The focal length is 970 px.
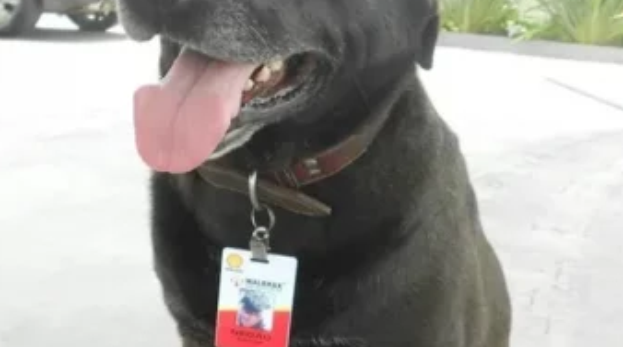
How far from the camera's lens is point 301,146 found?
1.08 m

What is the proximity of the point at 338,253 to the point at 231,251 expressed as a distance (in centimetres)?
12

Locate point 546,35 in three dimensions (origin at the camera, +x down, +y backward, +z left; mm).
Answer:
(-822, -5780, -1408)

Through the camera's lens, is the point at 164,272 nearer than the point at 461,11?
Yes

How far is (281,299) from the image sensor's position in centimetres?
103

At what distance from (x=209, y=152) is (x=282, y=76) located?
0.15 m

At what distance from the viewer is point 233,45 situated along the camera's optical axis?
0.99 m

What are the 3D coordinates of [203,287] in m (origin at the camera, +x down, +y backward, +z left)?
(0.13, -1.10, 0.12)

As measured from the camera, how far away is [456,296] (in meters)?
1.10

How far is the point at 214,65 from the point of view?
1060 millimetres

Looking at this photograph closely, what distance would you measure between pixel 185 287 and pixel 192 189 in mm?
115

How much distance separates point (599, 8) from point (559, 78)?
0.71m

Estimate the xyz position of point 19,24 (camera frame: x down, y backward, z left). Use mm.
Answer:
(-952, -6294, 1871)

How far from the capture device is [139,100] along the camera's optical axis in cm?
105

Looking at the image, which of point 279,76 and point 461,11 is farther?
point 461,11

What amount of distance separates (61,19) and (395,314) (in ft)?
22.0

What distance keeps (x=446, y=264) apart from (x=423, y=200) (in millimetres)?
79

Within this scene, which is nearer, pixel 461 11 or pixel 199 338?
pixel 199 338

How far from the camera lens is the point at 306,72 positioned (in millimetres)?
1088

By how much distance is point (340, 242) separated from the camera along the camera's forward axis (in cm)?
109

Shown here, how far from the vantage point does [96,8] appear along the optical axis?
255 inches
